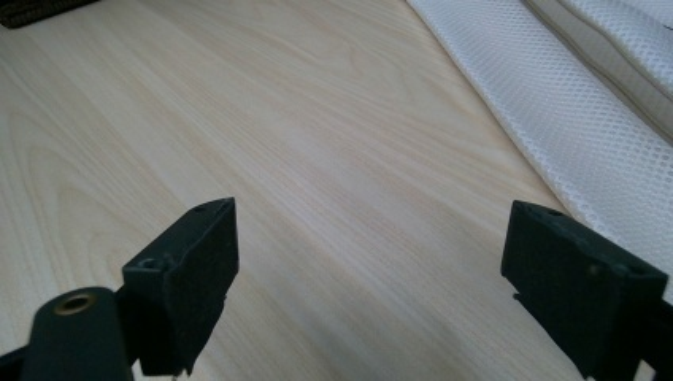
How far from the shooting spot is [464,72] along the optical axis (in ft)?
0.667

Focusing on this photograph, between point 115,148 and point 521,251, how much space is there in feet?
0.640

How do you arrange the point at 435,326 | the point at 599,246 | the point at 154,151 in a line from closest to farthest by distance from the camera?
1. the point at 599,246
2. the point at 435,326
3. the point at 154,151

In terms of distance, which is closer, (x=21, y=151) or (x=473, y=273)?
(x=473, y=273)

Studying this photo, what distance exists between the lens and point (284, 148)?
179mm

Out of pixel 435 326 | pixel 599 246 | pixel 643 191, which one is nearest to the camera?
pixel 599 246

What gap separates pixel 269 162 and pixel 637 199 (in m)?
0.166

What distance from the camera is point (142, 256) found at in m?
0.065

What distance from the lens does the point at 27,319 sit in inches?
5.14

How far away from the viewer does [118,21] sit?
0.877ft

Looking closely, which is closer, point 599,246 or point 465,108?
point 599,246

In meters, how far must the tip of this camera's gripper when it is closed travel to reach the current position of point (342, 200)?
0.046

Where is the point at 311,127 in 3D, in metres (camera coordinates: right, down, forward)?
(-0.013, -0.034, 0.187)

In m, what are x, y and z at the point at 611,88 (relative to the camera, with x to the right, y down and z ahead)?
(0.148, -0.055, 0.183)

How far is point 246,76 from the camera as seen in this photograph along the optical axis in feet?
0.712

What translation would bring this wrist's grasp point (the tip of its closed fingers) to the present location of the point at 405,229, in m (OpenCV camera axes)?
(0.021, 0.010, 0.035)

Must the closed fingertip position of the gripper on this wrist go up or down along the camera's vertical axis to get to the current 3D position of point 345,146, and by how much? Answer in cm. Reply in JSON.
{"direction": "up", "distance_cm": 2.9}

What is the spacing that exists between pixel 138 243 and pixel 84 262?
0.022 meters

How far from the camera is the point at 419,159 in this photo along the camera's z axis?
171 millimetres

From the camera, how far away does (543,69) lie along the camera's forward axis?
0.659 ft

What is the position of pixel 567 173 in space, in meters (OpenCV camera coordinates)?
(0.107, -0.008, 0.158)

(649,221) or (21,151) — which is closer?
(649,221)

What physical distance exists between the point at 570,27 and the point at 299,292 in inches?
8.55

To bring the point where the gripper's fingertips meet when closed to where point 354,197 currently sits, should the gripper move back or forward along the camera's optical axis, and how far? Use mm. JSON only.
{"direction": "forward", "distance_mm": 46}

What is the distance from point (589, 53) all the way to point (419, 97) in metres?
0.099

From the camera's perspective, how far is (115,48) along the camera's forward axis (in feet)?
0.799

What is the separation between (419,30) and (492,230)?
0.160 meters
